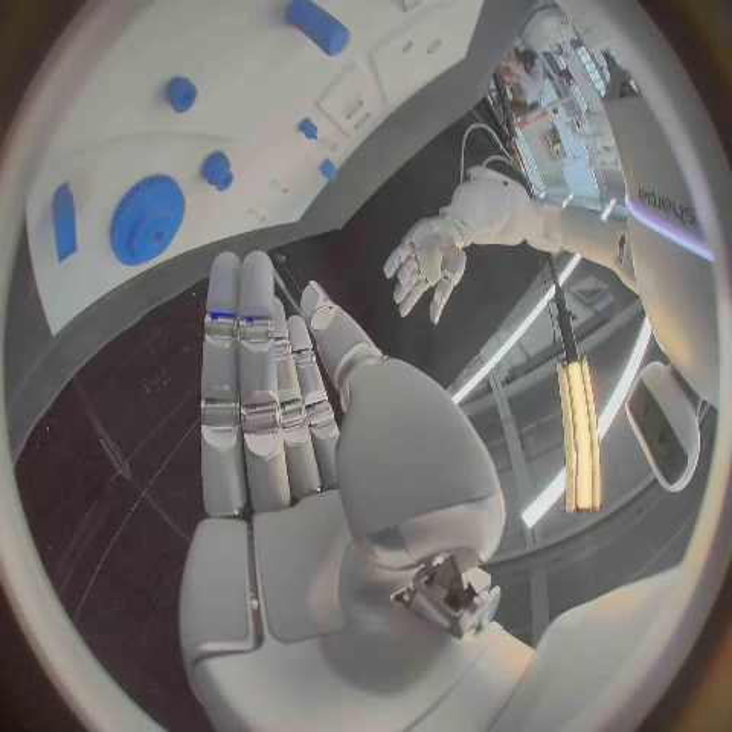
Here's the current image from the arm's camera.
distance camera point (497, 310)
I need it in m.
1.257 metres
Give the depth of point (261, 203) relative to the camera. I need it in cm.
21.5 centimetres
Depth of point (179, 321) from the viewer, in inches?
21.9 inches
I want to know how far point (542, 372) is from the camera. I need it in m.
2.353 metres
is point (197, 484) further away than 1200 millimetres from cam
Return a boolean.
false
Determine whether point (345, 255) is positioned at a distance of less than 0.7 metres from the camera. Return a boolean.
false
